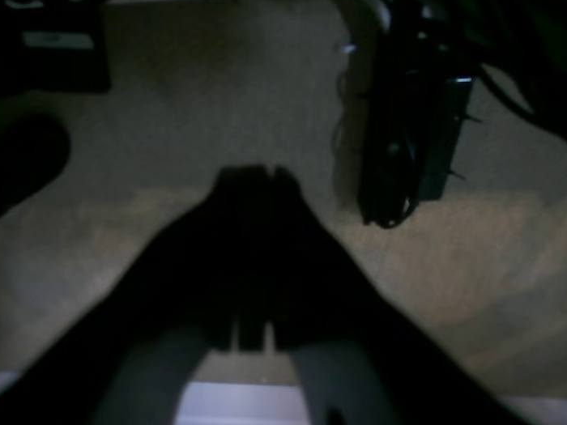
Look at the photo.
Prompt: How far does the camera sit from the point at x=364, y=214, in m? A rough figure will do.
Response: 0.73 m

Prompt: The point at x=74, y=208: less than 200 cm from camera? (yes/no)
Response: Yes

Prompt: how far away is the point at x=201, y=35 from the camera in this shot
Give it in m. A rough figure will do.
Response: 0.59 m

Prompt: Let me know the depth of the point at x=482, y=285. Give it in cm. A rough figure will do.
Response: 95 cm

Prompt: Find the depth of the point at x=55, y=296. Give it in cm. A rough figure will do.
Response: 92 cm

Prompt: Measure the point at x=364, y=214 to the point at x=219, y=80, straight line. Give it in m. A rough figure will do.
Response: 0.31 m

